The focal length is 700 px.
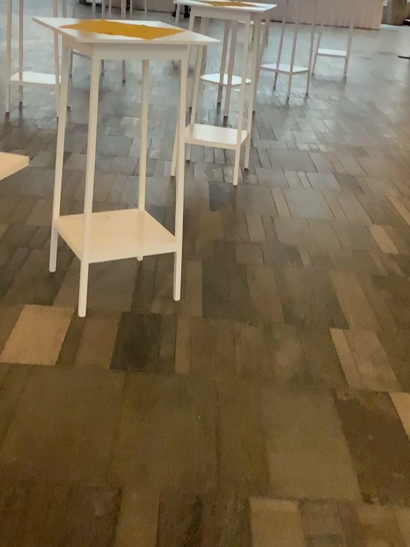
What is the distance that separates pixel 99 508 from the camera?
2.06 m

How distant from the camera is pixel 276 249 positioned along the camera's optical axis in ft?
12.7

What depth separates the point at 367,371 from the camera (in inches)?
112

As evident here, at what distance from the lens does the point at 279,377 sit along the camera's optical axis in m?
2.75

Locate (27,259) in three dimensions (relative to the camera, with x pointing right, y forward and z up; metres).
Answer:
(-0.90, 3.53, 0.07)

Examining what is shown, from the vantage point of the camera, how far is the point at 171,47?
2.63m

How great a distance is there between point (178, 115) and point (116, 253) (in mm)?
658

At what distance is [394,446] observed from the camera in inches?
96.0

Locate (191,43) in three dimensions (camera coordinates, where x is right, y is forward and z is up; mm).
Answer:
(-52, 2616, 880)

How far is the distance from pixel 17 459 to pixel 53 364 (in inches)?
21.6

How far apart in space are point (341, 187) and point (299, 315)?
197 cm

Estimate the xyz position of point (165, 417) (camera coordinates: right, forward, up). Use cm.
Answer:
(-14, 248, -50)

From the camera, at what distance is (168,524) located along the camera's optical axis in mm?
2036

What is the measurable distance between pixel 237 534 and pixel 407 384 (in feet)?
3.54

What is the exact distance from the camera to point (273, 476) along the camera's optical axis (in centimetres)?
226

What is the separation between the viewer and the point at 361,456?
7.80ft

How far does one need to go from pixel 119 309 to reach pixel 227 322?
0.49 meters
